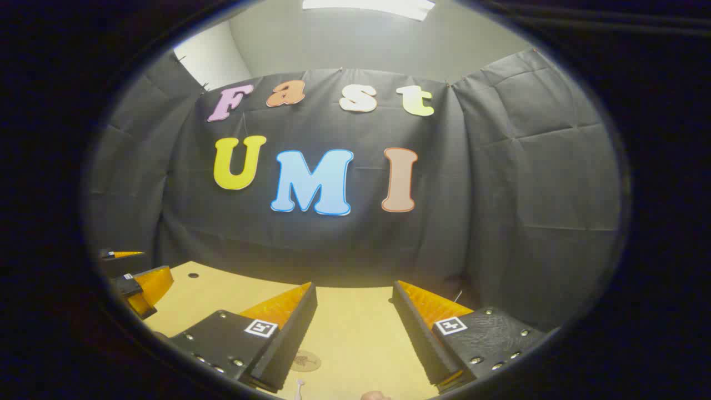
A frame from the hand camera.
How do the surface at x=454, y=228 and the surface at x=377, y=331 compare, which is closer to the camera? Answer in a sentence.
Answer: Of the surface at x=454, y=228 and the surface at x=377, y=331, nearest the camera position is the surface at x=377, y=331.
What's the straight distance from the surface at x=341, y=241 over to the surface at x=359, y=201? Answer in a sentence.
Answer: The surface at x=341, y=241 and the surface at x=359, y=201 are 8.0 in apart.
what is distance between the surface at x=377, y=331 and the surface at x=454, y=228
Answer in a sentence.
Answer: Between the surface at x=377, y=331 and the surface at x=454, y=228, the distance is 21.7 in.
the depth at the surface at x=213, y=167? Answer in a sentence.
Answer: The distance between the camera and the surface at x=213, y=167 comes out to 29.5 in.
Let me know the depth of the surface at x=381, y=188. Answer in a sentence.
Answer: Judging by eye, the surface at x=381, y=188 is 29.5 in from the camera.
